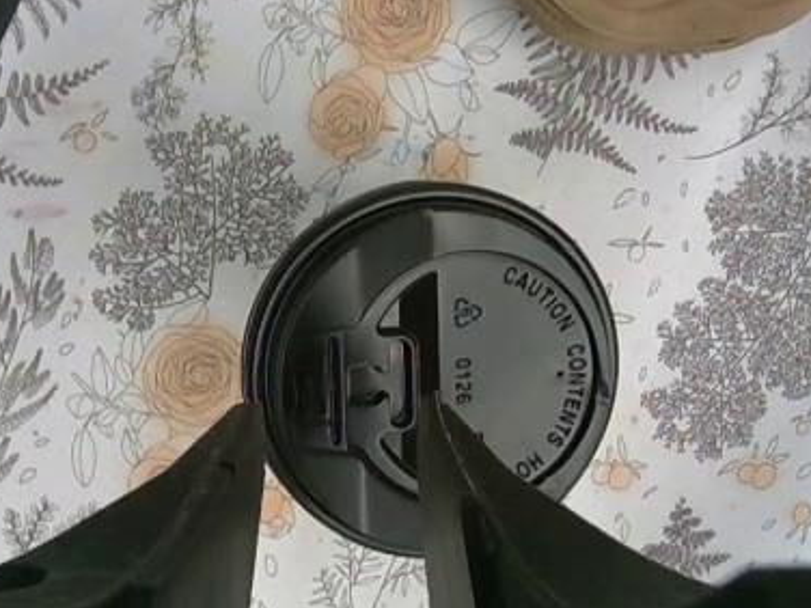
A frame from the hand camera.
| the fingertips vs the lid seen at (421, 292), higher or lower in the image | lower |
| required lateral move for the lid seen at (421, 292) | right |
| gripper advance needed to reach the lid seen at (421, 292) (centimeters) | 4.3 |
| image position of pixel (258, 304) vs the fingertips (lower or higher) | higher |
